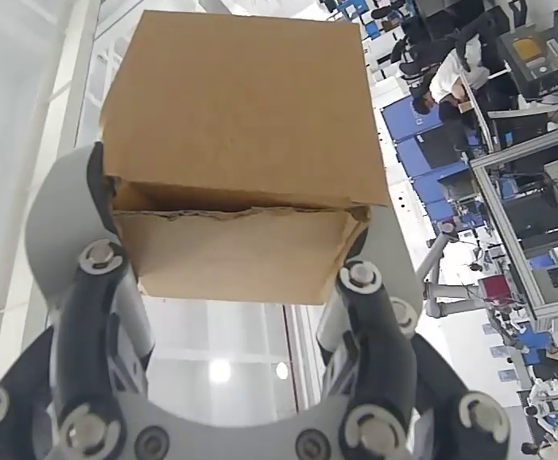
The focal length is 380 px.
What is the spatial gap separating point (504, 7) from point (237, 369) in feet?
26.677

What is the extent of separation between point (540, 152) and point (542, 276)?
0.974 meters

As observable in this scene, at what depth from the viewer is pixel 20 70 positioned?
23.582ft

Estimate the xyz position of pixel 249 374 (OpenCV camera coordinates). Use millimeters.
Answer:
(-682, 3305, 9126)

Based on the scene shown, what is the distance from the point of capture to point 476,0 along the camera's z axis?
3.827 metres

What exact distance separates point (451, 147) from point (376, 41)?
7.118ft

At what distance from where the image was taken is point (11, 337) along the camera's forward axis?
456.0cm

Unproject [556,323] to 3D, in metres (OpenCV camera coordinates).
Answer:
(1.859, 0.626, 2.783)

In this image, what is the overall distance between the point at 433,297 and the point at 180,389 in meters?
6.016

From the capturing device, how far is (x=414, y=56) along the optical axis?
11.767 ft

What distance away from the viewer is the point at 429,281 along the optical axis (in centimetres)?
349.5

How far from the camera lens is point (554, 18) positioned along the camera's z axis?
260.9 centimetres

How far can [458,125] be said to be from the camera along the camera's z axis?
3.103 metres

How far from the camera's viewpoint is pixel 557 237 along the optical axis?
3.197m

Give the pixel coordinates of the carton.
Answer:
(246, 132)
